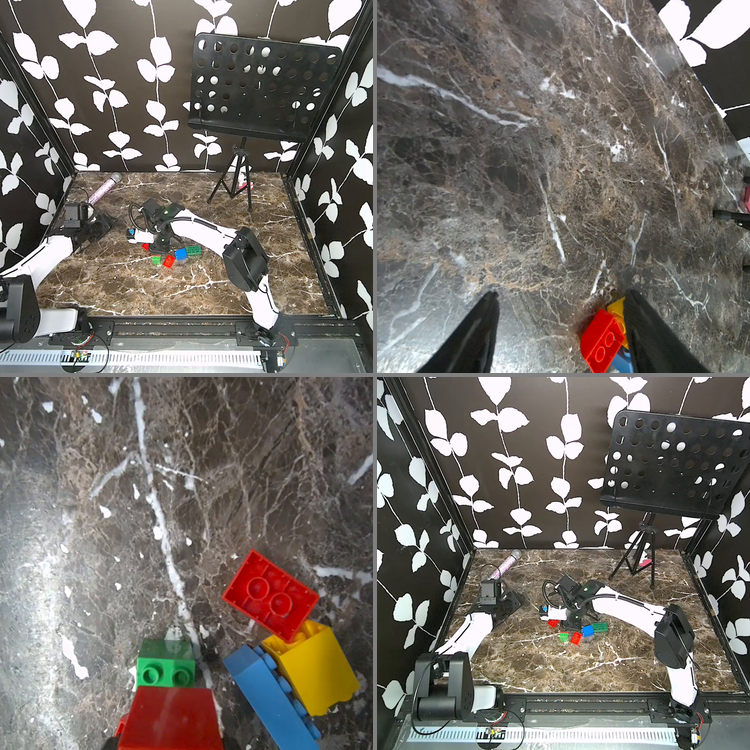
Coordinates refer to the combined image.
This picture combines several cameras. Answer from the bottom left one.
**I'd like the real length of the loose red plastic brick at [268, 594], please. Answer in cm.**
approx. 4.7 cm

